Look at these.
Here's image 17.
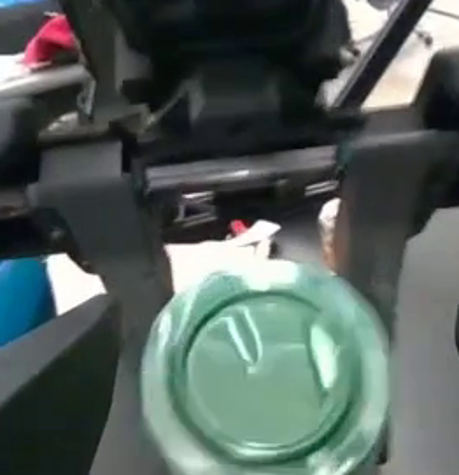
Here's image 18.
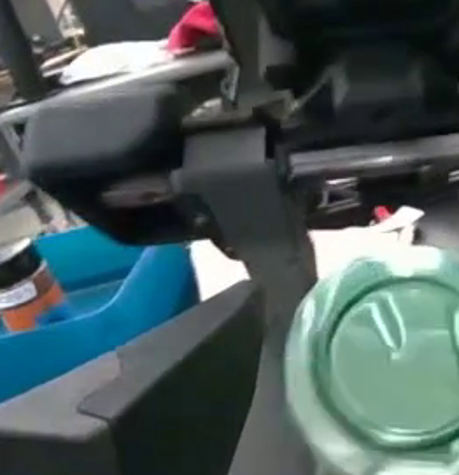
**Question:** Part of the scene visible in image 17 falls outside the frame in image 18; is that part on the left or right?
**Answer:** right

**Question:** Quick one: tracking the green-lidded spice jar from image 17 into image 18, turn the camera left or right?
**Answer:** right

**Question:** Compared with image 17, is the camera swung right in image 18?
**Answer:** no

